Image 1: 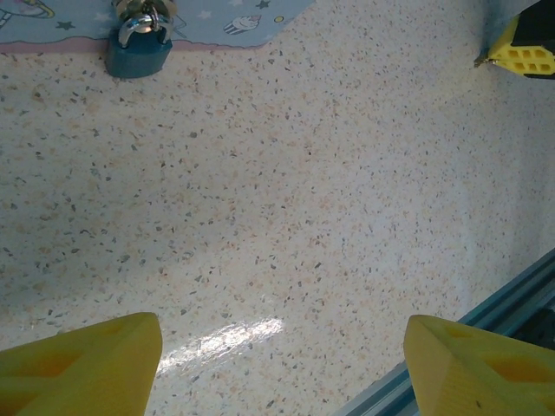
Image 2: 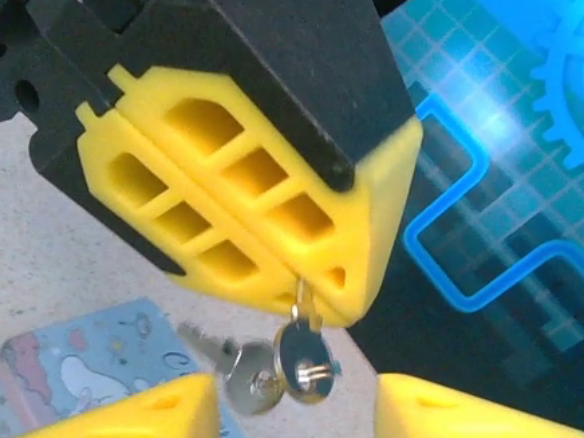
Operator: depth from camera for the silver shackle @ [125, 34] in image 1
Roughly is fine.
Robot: 129 millimeters
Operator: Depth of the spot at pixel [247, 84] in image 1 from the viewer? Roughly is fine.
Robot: 196 millimeters
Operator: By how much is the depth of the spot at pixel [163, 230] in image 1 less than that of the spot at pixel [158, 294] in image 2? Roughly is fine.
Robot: 366 millimeters
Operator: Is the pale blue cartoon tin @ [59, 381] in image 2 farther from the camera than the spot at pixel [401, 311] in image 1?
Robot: yes
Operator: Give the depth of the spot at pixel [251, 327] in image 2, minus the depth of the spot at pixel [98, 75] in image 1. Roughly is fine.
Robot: 440 millimeters
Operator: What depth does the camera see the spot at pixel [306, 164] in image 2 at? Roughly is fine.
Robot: 80 millimeters
